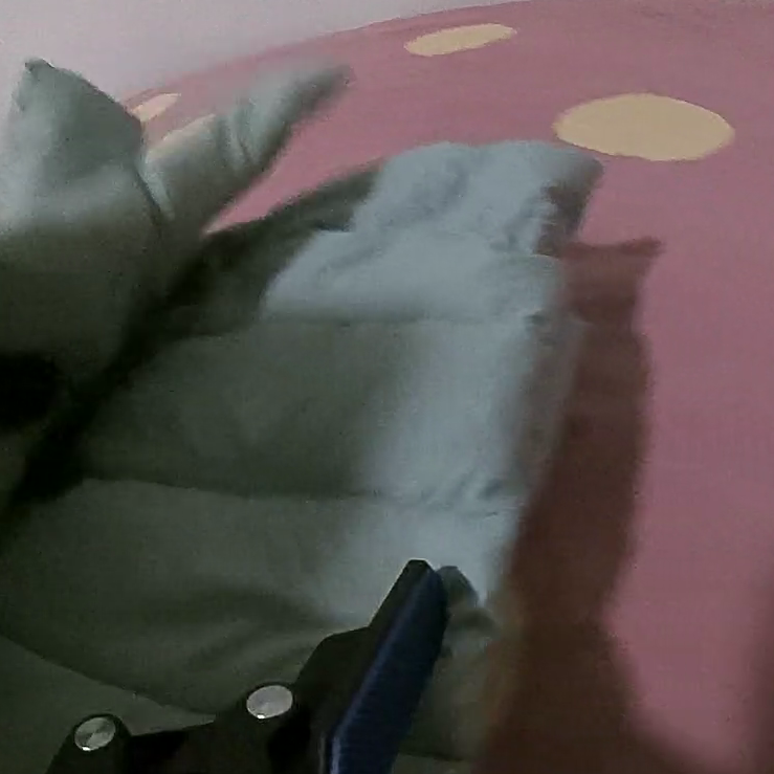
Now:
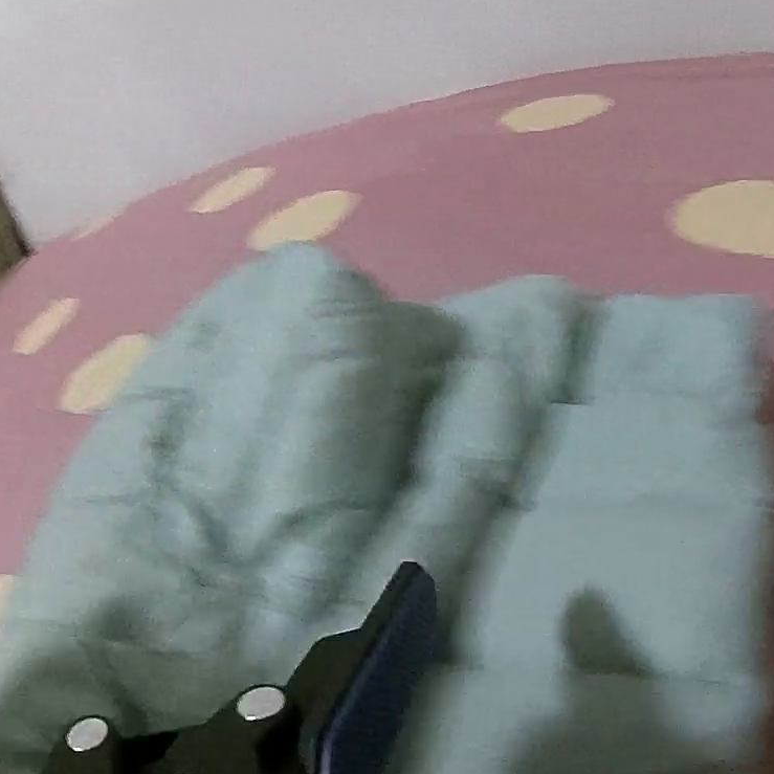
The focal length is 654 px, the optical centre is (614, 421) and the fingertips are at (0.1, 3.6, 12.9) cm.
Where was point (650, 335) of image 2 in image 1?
[451, 177]
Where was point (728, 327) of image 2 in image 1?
[535, 166]
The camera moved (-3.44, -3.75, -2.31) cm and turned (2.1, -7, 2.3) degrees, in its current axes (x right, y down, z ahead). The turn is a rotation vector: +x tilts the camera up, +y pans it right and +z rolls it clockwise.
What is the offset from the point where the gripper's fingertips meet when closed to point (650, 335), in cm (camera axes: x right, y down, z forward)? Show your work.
Same point in image 1: (451, 177)
Lens distortion: too large to triangulate
Depth ≈ 22.8 cm
Right of the camera = (x − centre x) × depth ÷ focal length = (650 − 614) × 22.8 ÷ 654 = 1.3 cm
Down from the camera = (y − centre y) × depth ÷ focal length = (335 − 421) × 22.8 ÷ 654 = -3.0 cm
From the fingertips = (right, down, depth) − fingertips = (1.3, -3.0, 22.8) − (0.1, 3.6, 12.9) = (1.2, -6.6, 9.9) cm
If I closed now, would that point be between the fingertips? no
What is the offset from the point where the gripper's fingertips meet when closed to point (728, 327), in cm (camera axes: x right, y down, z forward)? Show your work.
Same point in image 1: (535, 166)
Lens distortion: large, but it has little effect on this depth
With the camera's turn undone = (535, 166) rotated by (-2.1, 7, -2.3) degrees = (606, 197)
Disparity in y = 197 − 327 = -130 px
Pixels from centre = 197 − 421 = -224 px
Depth = (focal length × move down − pixels from centre × move ahead) ÷ disparity = (654 × (-3.75) − (-224) × (-2.31)) ÷ (-130) = (-2452.5 − 517.44) ÷ (-130) = -2969.94 ÷ (-130) = 22.8 cm
Right of the camera = (x − centre x) × depth ÷ focal length = (728 − 614) × 22.8 ÷ 654 = 4.0 cm
Down from the camera = (y − centre y) × depth ÷ focal length = (327 − 421) × 22.8 ÷ 654 = -3.3 cm
From the fingertips = (right, down, depth) − fingertips = (4.0, -3.3, 22.8) − (0.1, 3.6, 12.9) = (3.9, -6.9, 9.9) cm
If I closed now, would that point be between the fingertips? no
